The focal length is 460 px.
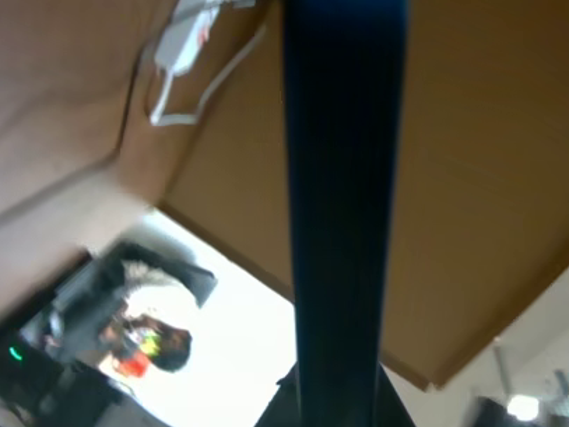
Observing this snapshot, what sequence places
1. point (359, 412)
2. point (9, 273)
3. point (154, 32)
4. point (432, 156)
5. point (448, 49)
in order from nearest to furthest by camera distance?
point (359, 412)
point (154, 32)
point (9, 273)
point (448, 49)
point (432, 156)

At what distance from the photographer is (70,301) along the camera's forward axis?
67.1cm

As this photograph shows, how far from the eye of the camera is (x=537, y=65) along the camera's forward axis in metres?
0.793

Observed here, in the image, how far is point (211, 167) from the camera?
3.334ft

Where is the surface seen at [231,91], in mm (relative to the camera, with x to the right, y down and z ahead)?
(-104, -246, 946)

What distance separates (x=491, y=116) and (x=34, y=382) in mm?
836

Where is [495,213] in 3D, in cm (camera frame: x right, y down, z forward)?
(43.9, 0.0, 89.7)

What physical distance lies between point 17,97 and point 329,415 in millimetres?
357

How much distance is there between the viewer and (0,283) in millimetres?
514

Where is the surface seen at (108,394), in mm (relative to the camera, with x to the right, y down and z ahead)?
(-209, 217, 571)

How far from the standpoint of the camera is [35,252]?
0.546 metres

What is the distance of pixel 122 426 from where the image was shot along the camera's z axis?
0.552m

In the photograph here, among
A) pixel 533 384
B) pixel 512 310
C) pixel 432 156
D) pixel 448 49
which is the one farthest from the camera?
pixel 533 384

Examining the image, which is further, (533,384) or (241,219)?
(533,384)

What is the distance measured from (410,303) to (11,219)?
31.40 inches

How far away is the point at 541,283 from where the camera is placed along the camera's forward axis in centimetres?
92.6

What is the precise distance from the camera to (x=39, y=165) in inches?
17.03

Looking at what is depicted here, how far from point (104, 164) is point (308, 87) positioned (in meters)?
0.572

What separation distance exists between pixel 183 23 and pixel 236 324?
8.714 feet

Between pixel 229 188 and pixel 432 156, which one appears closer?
pixel 432 156

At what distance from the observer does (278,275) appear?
107.2cm

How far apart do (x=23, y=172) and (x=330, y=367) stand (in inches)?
16.63
